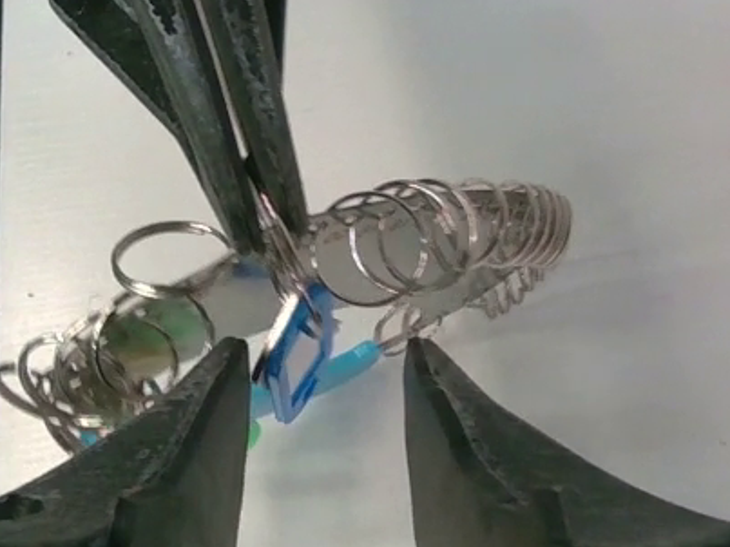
Prompt: Please compare pixel (171, 480) and pixel (672, 312) and say which is nearer to the camera.
Response: pixel (171, 480)

Prompt: What's the straight distance from pixel (171, 480) over to pixel (672, 312), in mm?
Response: 257

Prompt: Can you estimate how far pixel (415, 143) is from pixel (317, 98), in mm?
Response: 47

Prompt: please estimate depth for pixel (317, 98)
In mm, please.
Response: 335

Prompt: Pixel (629, 162) is how far from the camera, in mm?
Response: 323

Prompt: distance from camera to pixel (453, 147), in mm?
Response: 325

